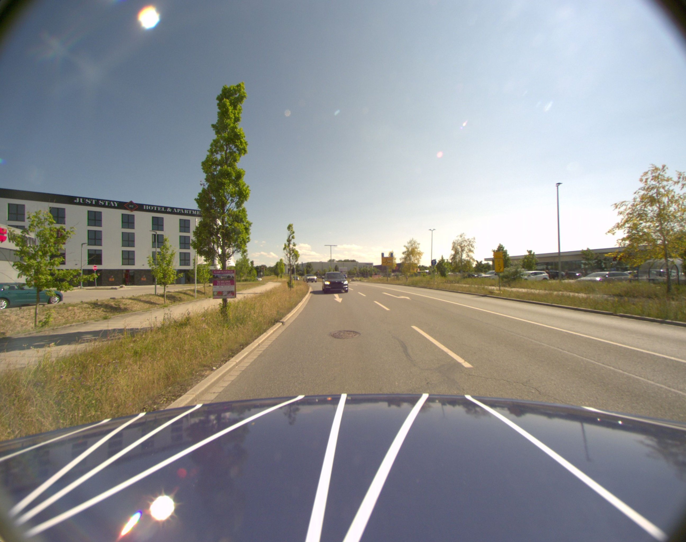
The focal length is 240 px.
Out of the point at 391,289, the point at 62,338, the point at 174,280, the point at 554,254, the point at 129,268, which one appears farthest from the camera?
the point at 554,254

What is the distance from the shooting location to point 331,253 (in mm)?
46853

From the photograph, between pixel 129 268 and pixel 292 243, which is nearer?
pixel 292 243

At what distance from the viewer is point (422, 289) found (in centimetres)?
2178

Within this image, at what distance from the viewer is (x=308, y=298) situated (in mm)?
16088

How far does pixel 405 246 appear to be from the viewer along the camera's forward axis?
46220 millimetres

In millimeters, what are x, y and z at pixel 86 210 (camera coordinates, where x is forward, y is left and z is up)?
(39181, 41870, 10219)

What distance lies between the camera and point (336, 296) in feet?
55.2

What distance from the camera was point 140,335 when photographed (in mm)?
6521

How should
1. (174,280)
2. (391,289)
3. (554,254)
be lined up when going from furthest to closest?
1. (554,254)
2. (391,289)
3. (174,280)

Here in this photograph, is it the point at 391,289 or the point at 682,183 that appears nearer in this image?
the point at 682,183

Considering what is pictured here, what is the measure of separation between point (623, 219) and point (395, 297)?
1389cm

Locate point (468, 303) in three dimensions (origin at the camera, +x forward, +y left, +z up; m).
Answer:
(12.25, -6.33, -1.52)

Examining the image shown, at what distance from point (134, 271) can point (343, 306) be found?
156 ft

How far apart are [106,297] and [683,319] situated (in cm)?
3230

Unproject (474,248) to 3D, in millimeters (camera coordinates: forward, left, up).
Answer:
(30360, -16472, 3190)

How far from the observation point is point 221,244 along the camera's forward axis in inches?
279

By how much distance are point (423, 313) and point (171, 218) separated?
51397 mm

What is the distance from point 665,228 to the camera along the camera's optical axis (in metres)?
12.8

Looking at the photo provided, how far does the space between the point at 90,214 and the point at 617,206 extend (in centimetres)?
6304

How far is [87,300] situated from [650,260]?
3630 centimetres

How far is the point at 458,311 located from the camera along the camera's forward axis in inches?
380
